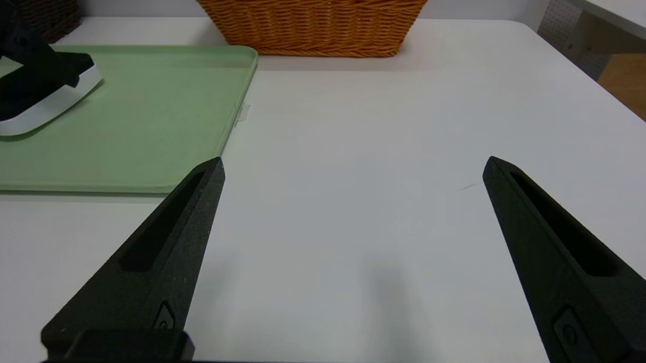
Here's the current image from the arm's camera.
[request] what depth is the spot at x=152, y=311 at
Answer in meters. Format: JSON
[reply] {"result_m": 0.066}
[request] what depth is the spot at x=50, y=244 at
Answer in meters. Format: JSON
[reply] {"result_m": 0.229}
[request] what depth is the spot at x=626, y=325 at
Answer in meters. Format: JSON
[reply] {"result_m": 0.061}
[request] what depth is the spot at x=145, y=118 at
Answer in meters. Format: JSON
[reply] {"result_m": 0.341}
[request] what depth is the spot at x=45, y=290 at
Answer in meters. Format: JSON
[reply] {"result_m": 0.204}
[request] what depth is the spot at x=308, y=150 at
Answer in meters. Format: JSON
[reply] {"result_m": 0.307}
